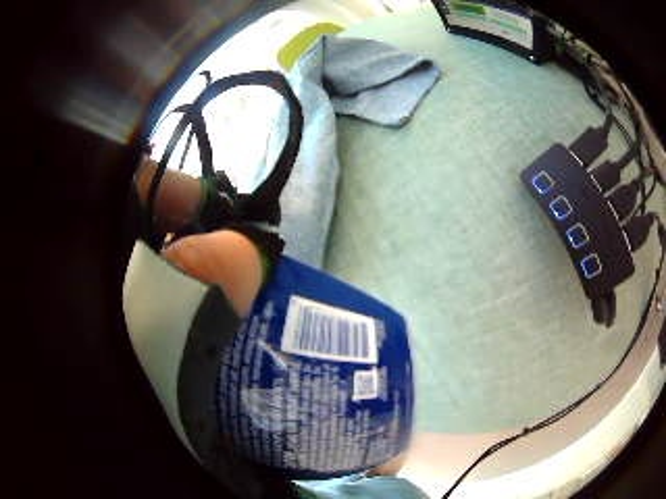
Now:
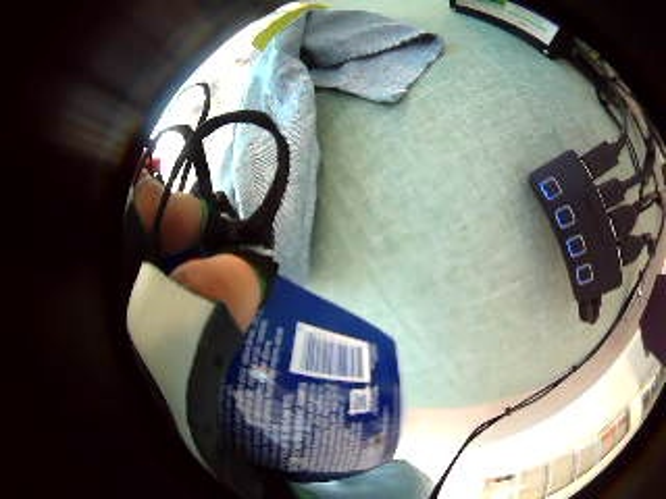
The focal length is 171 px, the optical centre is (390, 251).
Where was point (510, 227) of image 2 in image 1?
[510, 228]
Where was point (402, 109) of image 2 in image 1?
[407, 130]
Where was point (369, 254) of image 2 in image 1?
[376, 257]
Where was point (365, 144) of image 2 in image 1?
[376, 161]
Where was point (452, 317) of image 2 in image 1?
[455, 324]
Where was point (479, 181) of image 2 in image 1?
[475, 186]
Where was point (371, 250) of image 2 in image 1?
[378, 253]
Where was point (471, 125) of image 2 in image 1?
[466, 137]
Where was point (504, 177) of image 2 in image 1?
[499, 181]
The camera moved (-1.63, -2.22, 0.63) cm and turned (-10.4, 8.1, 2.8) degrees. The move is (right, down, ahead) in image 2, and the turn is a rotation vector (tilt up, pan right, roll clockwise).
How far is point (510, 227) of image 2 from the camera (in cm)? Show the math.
Match in image 1: (510, 228)
Lens distortion: too large to triangulate
Estimated depth ~ 9.9 cm
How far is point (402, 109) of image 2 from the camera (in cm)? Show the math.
Match in image 1: (407, 130)
Lens distortion: too large to triangulate
Estimated depth ~ 9.9 cm
